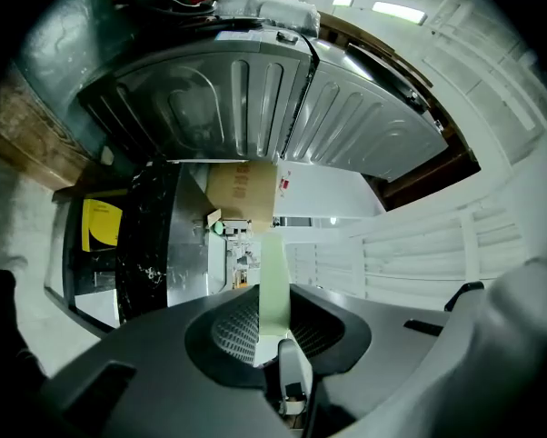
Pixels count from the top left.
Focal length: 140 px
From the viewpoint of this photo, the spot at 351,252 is 2318 mm away.
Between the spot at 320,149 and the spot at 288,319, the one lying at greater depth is the spot at 320,149.
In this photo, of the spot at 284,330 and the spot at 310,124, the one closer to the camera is the spot at 284,330.
